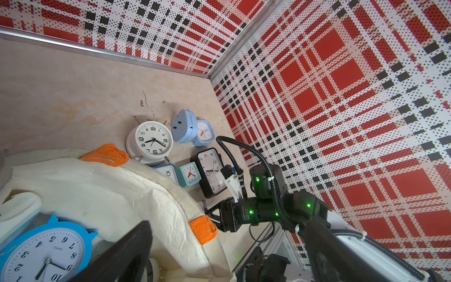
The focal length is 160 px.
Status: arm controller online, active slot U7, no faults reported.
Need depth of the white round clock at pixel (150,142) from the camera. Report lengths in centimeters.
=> 43.2
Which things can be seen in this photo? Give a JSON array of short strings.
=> ["clocks", "cream-coloured fabric bag with orange patches", "black robotic gripper with cables", "tan surface", "perforated panels with a red, white and black checked pattern"]
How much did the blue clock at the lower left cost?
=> The photo can't show what the clock cost.
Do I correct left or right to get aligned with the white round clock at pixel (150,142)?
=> left
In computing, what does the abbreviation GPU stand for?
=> Graphics processing unit
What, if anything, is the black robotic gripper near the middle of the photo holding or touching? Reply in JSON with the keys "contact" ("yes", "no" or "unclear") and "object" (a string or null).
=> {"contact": "unclear", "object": null}
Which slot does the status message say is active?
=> Slot U7
